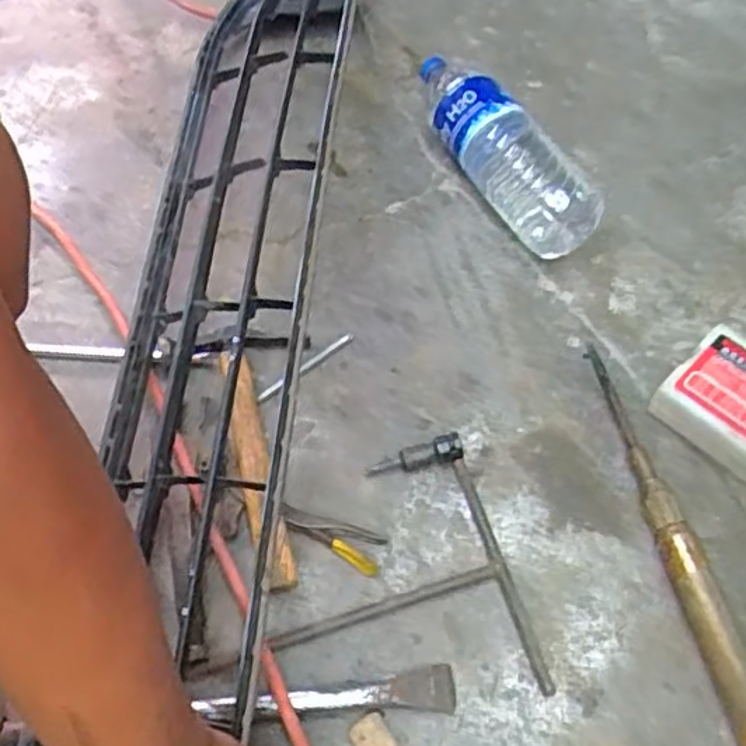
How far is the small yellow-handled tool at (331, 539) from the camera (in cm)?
59.7
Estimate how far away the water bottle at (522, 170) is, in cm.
75.9
